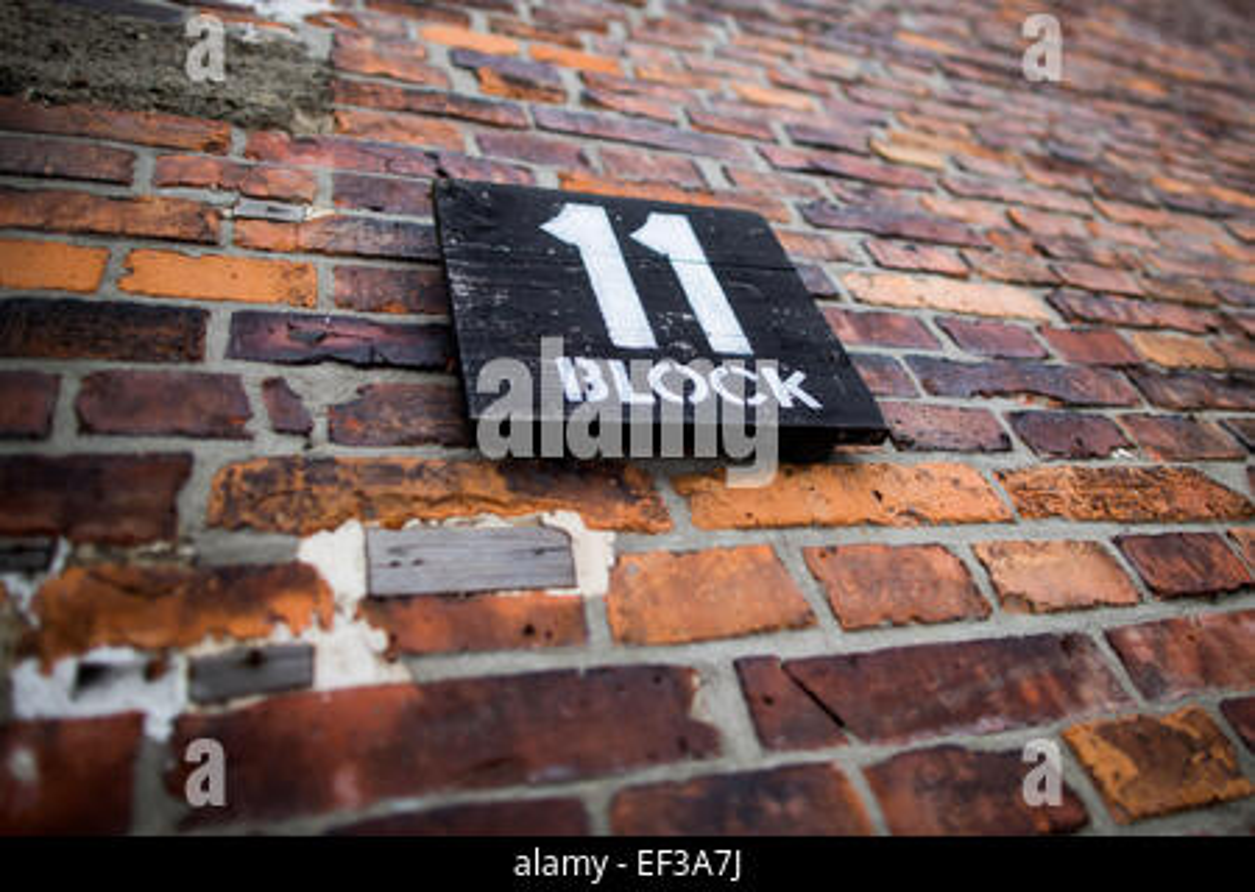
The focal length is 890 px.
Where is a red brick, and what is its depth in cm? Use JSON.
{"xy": [447, 740], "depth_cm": 39.0}
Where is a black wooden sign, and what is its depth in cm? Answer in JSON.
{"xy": [637, 324], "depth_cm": 52.6}
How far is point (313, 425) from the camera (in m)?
0.47
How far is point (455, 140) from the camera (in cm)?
68.0
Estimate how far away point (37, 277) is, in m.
0.48
